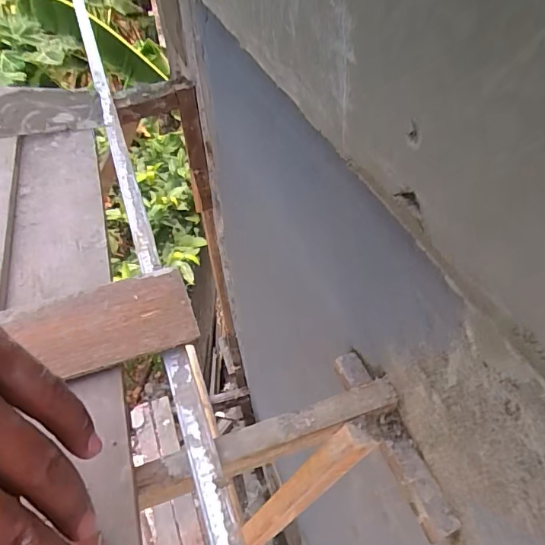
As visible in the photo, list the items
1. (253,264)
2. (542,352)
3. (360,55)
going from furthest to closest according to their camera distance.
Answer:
(253,264), (360,55), (542,352)

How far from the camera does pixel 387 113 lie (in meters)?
0.37

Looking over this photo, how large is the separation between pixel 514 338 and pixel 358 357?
45.2cm

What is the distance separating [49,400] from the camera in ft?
0.57

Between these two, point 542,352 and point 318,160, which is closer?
point 542,352

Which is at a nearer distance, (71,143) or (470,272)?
(470,272)

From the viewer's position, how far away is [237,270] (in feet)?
7.00

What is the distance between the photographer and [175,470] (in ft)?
1.95

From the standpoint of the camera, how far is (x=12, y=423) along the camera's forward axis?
15.6cm

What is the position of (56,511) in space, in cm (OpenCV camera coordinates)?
(-8.5, 9.4, 17.7)

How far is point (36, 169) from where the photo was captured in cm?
104.4

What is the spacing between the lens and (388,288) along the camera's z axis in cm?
212.1

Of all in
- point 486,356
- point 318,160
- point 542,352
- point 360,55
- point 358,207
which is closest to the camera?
point 542,352

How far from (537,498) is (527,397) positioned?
0.367 feet

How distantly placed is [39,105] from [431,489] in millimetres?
1174

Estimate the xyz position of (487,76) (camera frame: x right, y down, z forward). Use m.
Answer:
(0.125, -0.114, 0.261)

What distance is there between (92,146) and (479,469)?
1051 millimetres

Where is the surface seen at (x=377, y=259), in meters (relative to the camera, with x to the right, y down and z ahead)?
(0.472, -0.056, 2.013)

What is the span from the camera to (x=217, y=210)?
1.68 metres

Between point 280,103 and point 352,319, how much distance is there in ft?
4.31

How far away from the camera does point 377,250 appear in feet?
6.50

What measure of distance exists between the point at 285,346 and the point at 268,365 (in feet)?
0.56

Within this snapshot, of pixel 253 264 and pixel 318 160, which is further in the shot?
pixel 253 264
